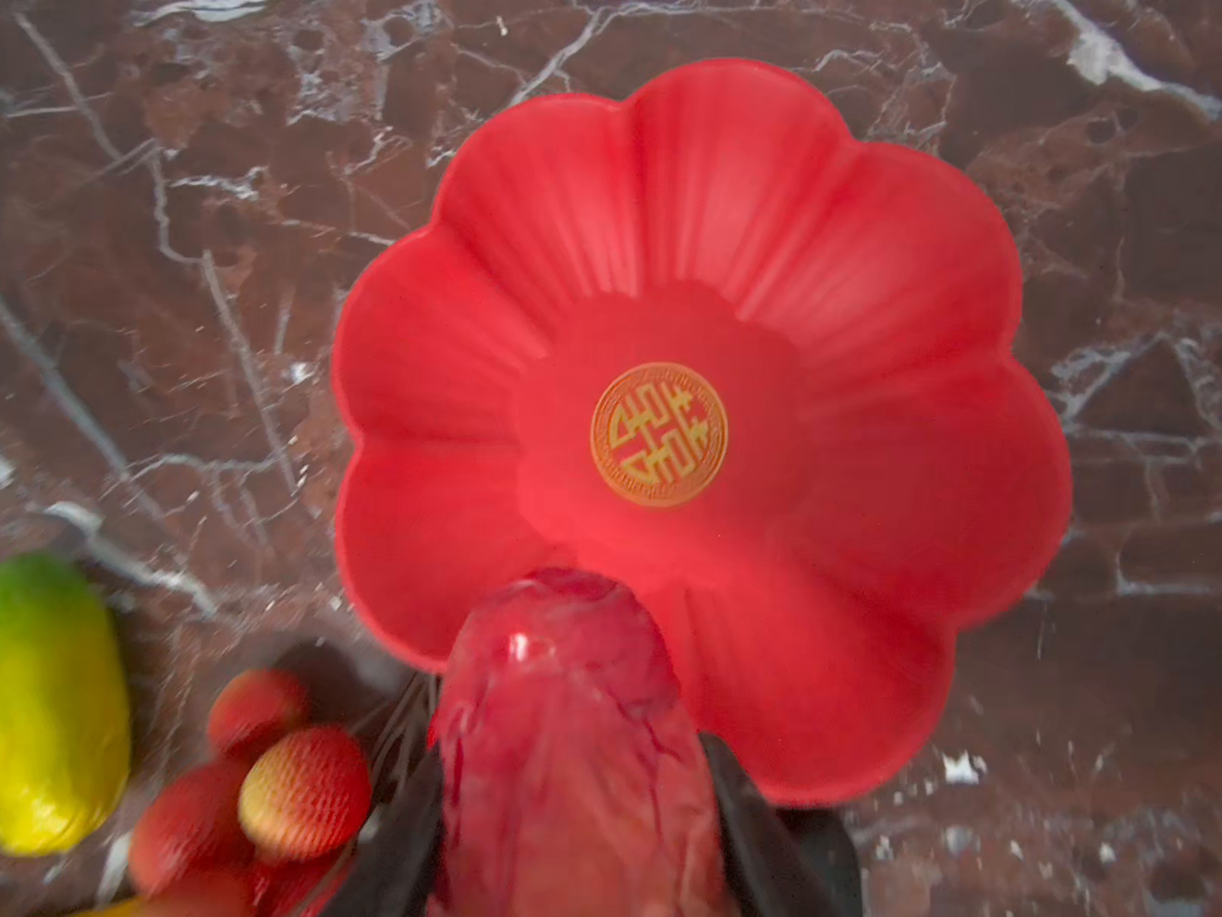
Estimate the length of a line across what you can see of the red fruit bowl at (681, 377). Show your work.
True size ≈ 25.6 cm
Edge pixels: (362, 277), (1058, 542)
Size in pixels = √((1058 - 362)² + (542 - 277)²) = 745 px
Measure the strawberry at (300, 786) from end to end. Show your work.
True size ≈ 3.8 cm
Edge pixels: (271, 748), (343, 843)
Size in pixels = √((343 - 271)² + (843 - 748)²) = 119 px
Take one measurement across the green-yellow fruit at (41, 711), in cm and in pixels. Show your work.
True size ≈ 12.1 cm
Edge pixels: (15, 557), (66, 849)
Size in pixels = √((66 - 15)² + (849 - 557)²) = 296 px
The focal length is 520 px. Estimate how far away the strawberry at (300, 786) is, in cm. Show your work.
Depth = focal length × true size / size in pixels = 520 × 3.8 / 119 = 16.6 cm
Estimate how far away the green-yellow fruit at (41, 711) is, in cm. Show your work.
Depth = focal length × true size / size in pixels = 520 × 12.1 / 296 = 21.3 cm
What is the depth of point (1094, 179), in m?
0.223
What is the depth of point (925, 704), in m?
0.157
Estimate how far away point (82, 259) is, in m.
0.294
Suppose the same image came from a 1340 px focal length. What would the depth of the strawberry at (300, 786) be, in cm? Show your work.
Depth = focal length × true size / size in pixels = 1340 × 3.8 / 119 = 42.8 cm
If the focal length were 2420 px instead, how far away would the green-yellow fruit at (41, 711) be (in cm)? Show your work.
Depth = focal length × true size / size in pixels = 2420 × 12.1 / 296 = 98.9 cm
